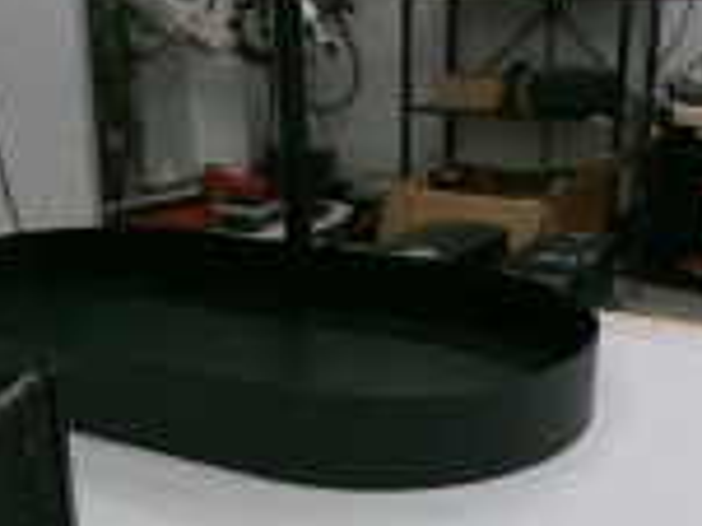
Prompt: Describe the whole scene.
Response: A black, round-ended tray with a raised rim sits on a white surface, with a dark upright pole rising from it. Behind it is a cluttered room with an open cardboard box, dark boxes, red items and metal shelving. Part of a dark object shows at the lower left edge.

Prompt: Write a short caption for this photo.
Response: Black oval tray in a cluttered workshop

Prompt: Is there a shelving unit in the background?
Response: Yes, a dark metal one

Prompt: Camera-wise, the spot at (44, 2) or the spot at (165, 30), which is closer? Answer in JSON.
Response: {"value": "spot at (44, 2)"}

